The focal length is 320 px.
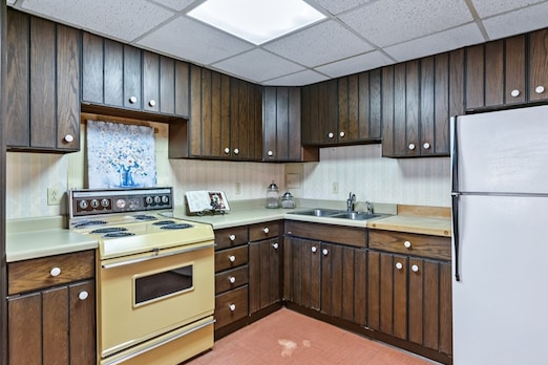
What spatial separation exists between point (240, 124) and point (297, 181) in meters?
1.02

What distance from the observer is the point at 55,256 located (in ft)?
5.59

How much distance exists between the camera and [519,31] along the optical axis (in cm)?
195

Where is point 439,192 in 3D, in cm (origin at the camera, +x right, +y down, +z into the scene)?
(140, 8, 267)

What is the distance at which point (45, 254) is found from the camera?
5.48 feet

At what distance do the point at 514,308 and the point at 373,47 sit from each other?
1822 millimetres

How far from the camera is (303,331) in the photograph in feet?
8.59

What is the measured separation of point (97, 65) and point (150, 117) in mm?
574

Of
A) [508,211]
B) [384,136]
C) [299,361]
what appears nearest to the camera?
[508,211]

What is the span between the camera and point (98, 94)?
217 centimetres

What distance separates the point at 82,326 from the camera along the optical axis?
182 centimetres

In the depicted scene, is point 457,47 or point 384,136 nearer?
point 457,47

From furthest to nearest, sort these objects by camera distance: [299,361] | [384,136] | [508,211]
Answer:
[384,136]
[299,361]
[508,211]

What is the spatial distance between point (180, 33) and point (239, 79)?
1.03 metres

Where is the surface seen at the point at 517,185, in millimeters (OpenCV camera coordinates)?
(1279, 13, 1644)

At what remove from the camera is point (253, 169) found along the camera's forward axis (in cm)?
357

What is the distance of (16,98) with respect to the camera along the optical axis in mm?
1861

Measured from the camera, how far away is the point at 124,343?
1911 millimetres

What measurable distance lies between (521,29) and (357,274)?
1.99 meters

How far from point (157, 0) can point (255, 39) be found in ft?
2.21

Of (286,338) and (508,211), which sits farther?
(286,338)

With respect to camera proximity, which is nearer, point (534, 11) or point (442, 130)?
point (534, 11)

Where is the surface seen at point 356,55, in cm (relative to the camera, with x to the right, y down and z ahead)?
(63, -97, 239)
